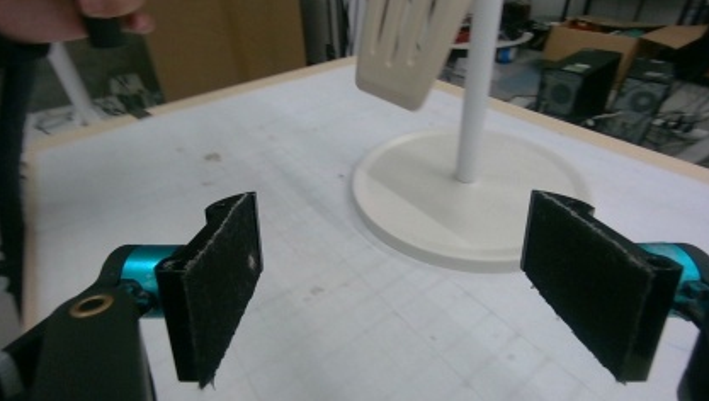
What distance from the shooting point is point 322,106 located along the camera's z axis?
52.2cm

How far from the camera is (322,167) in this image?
1.276 ft

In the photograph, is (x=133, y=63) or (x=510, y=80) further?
(x=510, y=80)

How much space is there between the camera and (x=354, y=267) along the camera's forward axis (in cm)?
27.2

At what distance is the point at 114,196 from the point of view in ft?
1.20

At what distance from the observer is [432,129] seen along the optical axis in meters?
0.42

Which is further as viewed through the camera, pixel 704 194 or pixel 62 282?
pixel 704 194

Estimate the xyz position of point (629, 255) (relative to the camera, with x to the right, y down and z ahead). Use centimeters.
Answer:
(5.0, 1.0, 6.7)

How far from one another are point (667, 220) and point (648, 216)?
0.042ft

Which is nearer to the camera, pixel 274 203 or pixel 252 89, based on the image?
pixel 274 203

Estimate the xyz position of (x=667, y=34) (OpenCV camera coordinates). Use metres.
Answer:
(1.686, -0.894, 1.984)

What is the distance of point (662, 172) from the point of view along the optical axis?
0.35 meters

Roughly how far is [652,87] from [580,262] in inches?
67.89

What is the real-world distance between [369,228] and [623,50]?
2.31 meters

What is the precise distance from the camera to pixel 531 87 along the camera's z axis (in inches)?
90.66

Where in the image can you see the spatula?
(405, 48)

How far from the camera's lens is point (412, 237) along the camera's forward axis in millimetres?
280

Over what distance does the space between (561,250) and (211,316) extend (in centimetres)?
7.9
